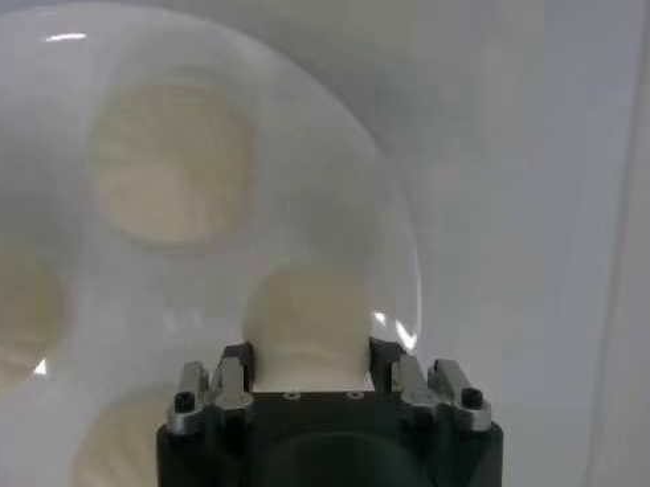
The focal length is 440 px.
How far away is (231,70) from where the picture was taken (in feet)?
0.729

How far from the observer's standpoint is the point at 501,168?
1.055 feet

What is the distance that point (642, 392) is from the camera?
375 millimetres

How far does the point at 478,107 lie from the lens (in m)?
0.311

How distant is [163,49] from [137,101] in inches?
1.12

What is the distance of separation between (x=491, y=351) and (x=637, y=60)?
0.846 feet

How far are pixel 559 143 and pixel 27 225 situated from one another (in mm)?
356

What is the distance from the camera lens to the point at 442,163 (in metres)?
0.303

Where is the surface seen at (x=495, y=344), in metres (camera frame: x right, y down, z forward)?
(0.126, 0.076, 0.332)

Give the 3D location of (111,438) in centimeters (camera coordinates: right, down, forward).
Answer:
(-11.7, 10.7, 22.8)

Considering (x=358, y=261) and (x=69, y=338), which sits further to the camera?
(x=358, y=261)

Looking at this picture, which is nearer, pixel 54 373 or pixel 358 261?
pixel 54 373

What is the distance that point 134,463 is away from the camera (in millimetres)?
232

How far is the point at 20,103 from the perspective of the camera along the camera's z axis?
192 millimetres

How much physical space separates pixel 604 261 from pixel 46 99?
40.5 cm

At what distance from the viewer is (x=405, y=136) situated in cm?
29.1

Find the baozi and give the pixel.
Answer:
(310, 316)

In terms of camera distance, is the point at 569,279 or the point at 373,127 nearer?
the point at 373,127
